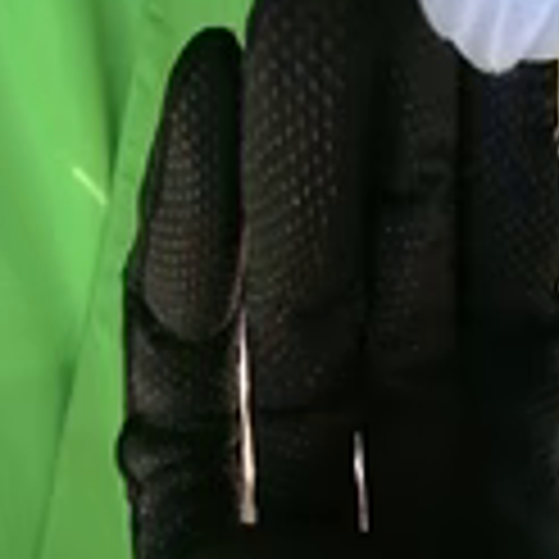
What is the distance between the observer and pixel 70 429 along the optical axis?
1.316 meters

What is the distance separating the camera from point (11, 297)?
1.170 metres

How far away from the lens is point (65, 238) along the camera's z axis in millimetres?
1235

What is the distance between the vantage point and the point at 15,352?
3.931ft

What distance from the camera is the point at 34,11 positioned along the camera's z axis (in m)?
1.084

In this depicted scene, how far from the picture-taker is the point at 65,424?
1313mm
